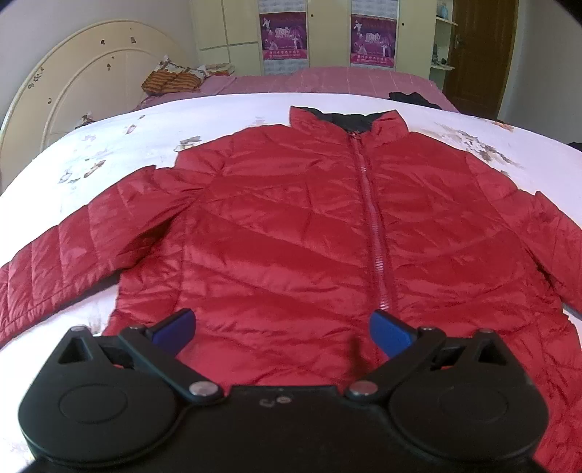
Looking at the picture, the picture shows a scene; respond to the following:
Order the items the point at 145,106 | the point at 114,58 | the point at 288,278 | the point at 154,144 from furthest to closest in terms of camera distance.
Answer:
the point at 145,106, the point at 114,58, the point at 154,144, the point at 288,278

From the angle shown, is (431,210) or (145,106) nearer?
(431,210)

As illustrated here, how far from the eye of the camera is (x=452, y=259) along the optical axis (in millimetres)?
213

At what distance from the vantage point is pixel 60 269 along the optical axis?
0.725ft

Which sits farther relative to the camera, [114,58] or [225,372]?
[114,58]

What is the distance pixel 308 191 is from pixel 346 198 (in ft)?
0.13

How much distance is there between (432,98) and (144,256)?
1.57 meters

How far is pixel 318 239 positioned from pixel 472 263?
0.480ft

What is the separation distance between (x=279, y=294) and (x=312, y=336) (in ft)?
0.13

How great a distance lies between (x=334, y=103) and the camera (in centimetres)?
46.7

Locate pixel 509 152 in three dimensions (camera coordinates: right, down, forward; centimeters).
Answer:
(43.1, -18.8, 36.9)

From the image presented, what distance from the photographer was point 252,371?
6.42 inches

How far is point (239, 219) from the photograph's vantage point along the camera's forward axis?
0.25 m

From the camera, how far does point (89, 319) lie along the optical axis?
0.20 metres

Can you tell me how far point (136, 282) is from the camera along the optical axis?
21.0 cm

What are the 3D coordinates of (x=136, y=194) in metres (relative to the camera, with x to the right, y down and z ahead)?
(-0.168, -0.062, 0.270)

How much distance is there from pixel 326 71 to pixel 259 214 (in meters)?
1.66

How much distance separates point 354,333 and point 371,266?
0.06 meters

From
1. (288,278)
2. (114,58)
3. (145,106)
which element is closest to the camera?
(288,278)

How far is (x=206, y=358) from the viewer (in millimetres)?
170

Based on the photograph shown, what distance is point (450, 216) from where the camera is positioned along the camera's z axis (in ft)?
0.82

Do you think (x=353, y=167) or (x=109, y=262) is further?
(x=353, y=167)

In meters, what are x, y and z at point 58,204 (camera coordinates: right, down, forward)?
(-0.372, -0.074, 0.326)
